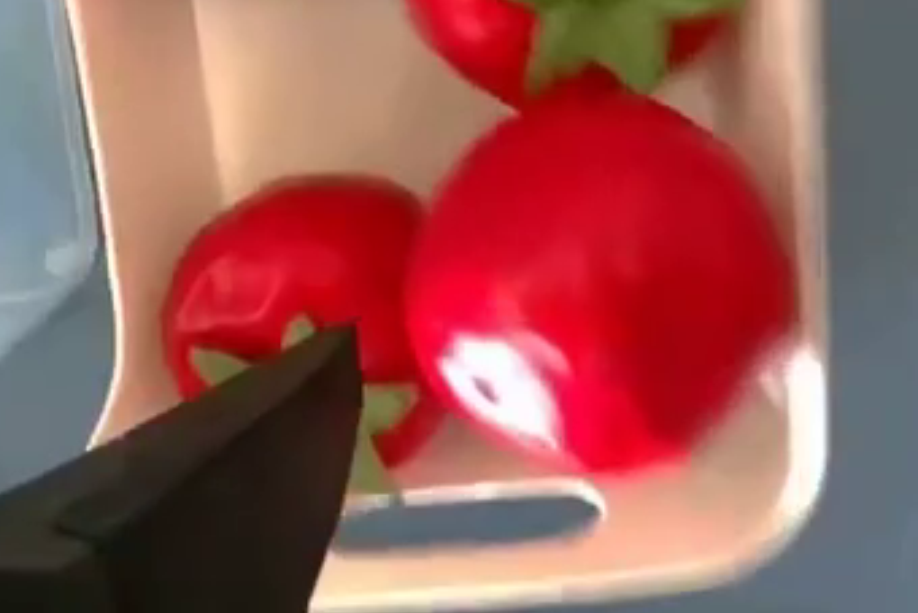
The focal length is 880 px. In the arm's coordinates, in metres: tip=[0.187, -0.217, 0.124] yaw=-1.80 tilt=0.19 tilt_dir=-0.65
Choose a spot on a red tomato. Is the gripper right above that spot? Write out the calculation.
Red tomato: pixel (600, 292)
Spot straight below the gripper: (618, 295)
Gap right in the image ≈ -0.003 m
Gap up in the image ≈ 0.000 m
Image right, in the arm's axes = (cos(yaw), sin(yaw)) = (cos(-1.80), sin(-1.80)) = (-0.227, -0.974)
Image up, in the arm's axes = (-sin(yaw), cos(yaw)) = (0.974, -0.227)
Move = gap right × image right + gap up × image up = -0.003 × (-0.227, -0.974) + 0.000 × (0.974, -0.227) = (0.001, 0.003) m
Target = tip + move = (0.187, -0.217) + (0.001, 0.003) = (0.188, -0.214) m
Distance to move = √(0.001² + 0.003²) = 0.003 m
Lined up (within 0.02 m)? 0.003 < 0.02, so yes
